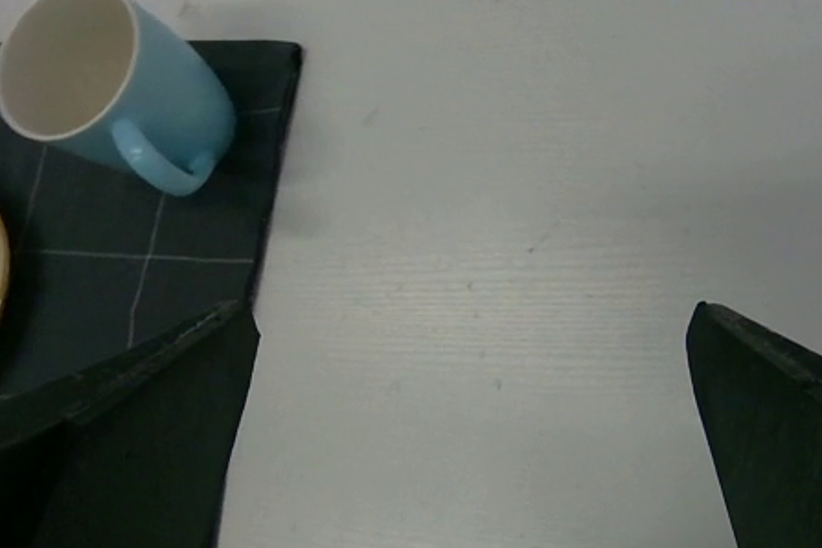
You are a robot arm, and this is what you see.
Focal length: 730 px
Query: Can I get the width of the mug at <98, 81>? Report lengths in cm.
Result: Around 7.3 cm
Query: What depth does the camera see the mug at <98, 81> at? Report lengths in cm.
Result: Around 37.9 cm
